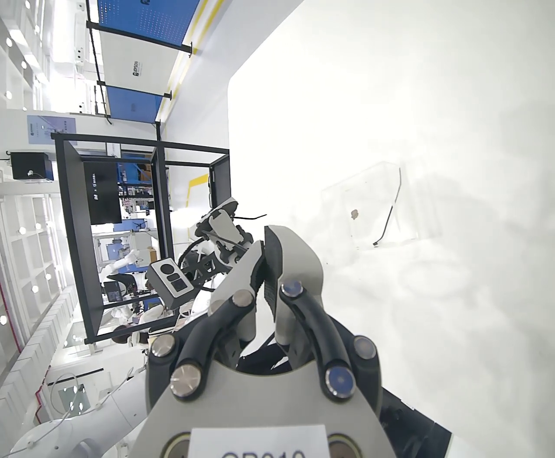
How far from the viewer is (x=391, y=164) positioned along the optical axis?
9.88 inches

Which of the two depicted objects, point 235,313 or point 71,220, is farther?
point 71,220

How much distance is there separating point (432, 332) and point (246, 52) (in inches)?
79.78

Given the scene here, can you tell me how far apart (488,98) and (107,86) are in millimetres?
3902

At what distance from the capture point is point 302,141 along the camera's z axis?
0.37 metres

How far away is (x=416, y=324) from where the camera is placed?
0.804 feet

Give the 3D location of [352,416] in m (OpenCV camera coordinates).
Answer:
(0.020, 0.048, 0.051)

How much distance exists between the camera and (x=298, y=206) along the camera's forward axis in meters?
0.40

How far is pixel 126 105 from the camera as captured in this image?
3017 millimetres

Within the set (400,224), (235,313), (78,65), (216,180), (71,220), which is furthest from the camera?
(78,65)

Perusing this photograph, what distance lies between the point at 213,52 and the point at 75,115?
2889 millimetres

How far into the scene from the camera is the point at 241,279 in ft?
0.31

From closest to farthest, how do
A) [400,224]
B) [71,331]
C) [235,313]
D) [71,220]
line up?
1. [235,313]
2. [400,224]
3. [71,220]
4. [71,331]

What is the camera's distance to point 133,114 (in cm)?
325.8

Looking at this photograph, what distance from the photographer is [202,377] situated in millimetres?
57

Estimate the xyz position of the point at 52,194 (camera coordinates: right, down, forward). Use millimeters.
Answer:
(-3880, -619, 3361)

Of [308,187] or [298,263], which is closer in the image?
[298,263]

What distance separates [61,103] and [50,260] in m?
2.80

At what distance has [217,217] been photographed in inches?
8.46

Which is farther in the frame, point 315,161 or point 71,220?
point 71,220

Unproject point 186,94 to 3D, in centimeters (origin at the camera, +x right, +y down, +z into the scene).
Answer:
(-119.5, -182.8, 270.5)

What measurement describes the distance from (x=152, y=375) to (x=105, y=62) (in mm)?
3539

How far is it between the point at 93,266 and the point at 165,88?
9.735 feet
